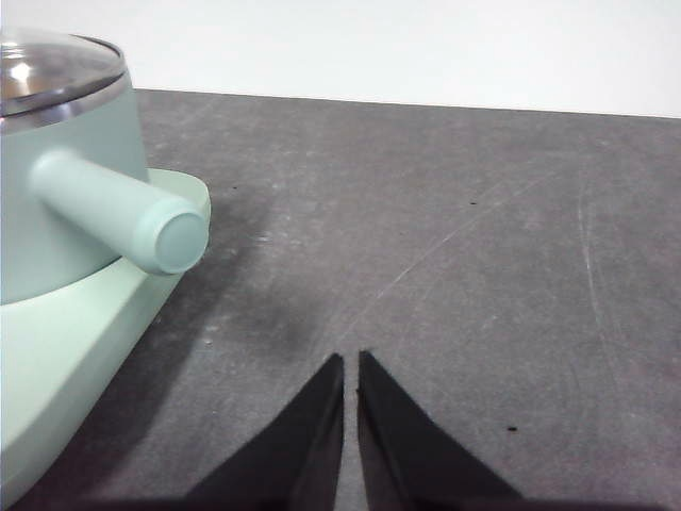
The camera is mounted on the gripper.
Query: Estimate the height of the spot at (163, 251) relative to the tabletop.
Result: ~107 millimeters
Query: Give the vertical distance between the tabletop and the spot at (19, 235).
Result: ~89 millimeters
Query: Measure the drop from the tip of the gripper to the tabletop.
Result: ~115 millimeters
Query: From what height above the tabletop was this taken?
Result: ~209 millimeters
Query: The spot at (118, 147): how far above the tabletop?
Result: ~112 millimeters
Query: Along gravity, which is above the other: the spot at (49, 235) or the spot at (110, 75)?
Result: the spot at (110, 75)
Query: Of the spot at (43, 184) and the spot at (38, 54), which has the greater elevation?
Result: the spot at (38, 54)
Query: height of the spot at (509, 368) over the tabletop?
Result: ~0 millimeters
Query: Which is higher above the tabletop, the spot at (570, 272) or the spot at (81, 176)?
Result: the spot at (81, 176)
